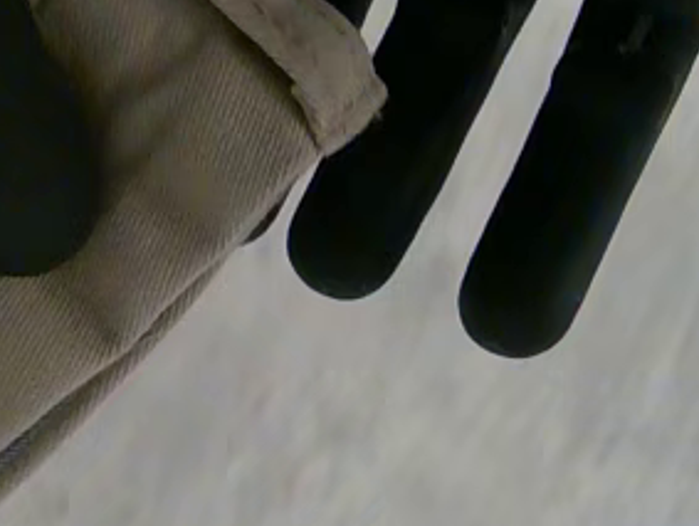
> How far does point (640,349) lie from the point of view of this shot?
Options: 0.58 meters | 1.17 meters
0.58 meters
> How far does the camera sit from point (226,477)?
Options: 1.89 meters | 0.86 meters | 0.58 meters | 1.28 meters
0.58 meters
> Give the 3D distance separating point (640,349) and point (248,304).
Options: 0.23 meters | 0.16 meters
0.23 meters
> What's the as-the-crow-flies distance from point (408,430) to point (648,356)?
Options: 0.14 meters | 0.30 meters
0.14 meters
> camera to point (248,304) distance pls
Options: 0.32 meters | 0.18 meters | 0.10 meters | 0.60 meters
0.60 meters
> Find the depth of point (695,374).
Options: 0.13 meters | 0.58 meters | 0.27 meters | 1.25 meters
0.58 meters
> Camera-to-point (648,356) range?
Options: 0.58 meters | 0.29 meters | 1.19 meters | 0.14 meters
0.58 meters
